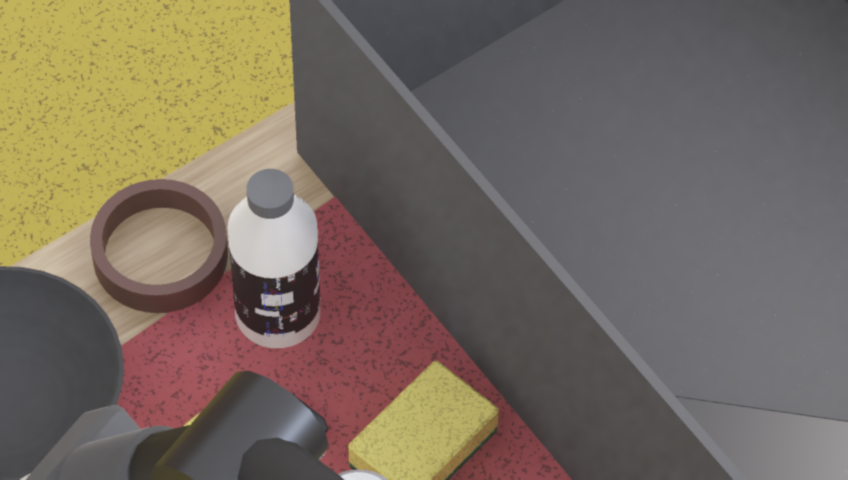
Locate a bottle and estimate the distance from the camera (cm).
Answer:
(274, 262), 202.6 cm

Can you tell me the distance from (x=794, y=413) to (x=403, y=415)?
0.26 metres

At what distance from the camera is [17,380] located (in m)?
2.10

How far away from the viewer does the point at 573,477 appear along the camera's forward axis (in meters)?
2.06

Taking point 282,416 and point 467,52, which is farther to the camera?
point 467,52

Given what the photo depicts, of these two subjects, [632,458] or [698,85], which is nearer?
[632,458]

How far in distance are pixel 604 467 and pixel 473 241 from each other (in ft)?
0.55

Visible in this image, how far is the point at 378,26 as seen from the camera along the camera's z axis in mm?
2132

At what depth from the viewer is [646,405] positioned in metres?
1.88

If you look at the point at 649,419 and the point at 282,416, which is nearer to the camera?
the point at 282,416

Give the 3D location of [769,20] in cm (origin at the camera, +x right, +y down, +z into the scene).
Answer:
(24.8, -15.7, 226.1)

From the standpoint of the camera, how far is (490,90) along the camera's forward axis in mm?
2228

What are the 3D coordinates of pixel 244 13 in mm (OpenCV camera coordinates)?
(-172, -217, 3027)

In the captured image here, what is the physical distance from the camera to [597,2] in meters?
2.27

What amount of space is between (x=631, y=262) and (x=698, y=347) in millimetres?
79

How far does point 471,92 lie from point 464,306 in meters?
0.22

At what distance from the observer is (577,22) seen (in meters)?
2.26

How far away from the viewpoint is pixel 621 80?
223.3 cm
